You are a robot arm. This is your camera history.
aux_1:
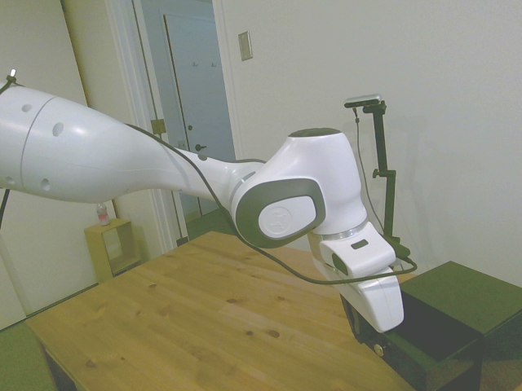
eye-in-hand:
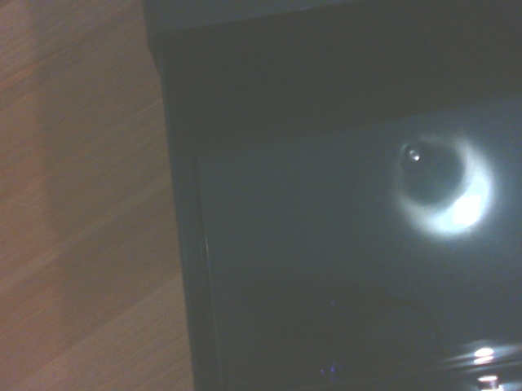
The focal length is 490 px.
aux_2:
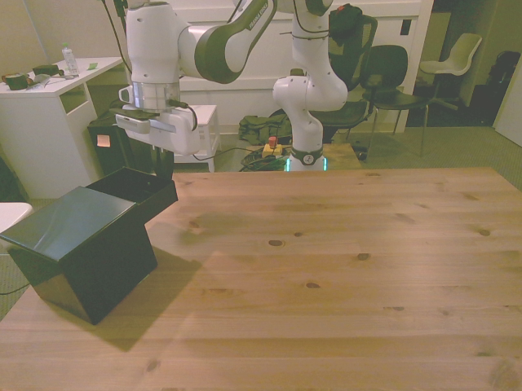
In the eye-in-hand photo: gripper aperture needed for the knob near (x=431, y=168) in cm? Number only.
3.4

